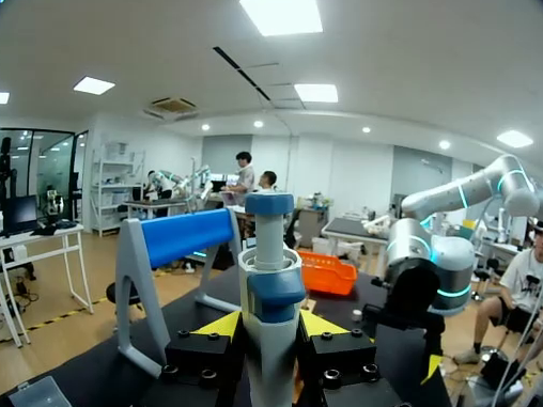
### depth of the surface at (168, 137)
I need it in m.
~5.38 metres

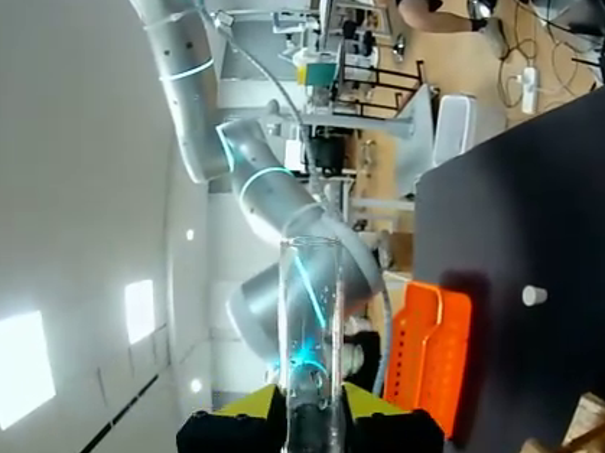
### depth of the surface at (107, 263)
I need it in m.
~2.32 metres

